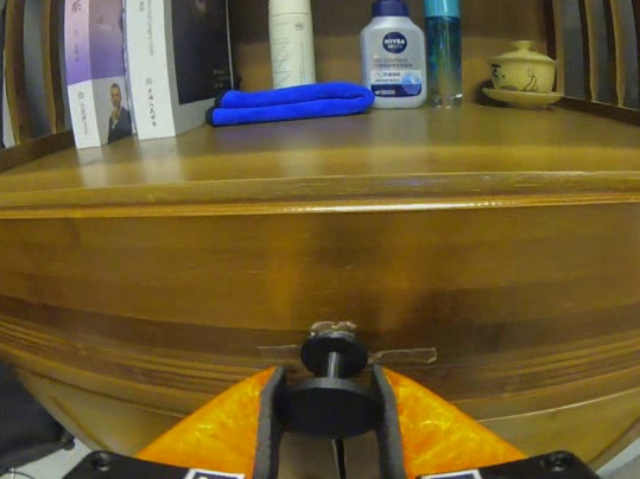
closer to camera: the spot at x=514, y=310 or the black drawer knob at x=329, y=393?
The black drawer knob at x=329, y=393
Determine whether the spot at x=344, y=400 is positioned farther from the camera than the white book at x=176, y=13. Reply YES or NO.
NO
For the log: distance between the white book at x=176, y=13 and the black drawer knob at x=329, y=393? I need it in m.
Around 0.330 m
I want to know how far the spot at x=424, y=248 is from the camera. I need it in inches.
Around 5.0 in
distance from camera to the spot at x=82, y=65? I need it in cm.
Around 25.2 cm
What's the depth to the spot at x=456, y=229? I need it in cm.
Around 12.9 cm
